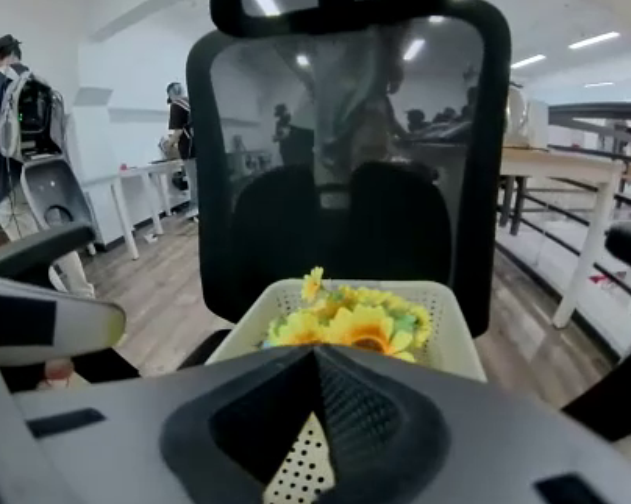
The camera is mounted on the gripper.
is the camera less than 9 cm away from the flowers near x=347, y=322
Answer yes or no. no
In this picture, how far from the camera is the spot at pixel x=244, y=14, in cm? 25.4
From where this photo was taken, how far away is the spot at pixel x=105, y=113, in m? 1.634
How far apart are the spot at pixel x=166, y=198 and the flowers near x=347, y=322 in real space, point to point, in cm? 335.2
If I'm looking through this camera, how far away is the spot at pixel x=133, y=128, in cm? 209.0
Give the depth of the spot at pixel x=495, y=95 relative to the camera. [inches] 8.8
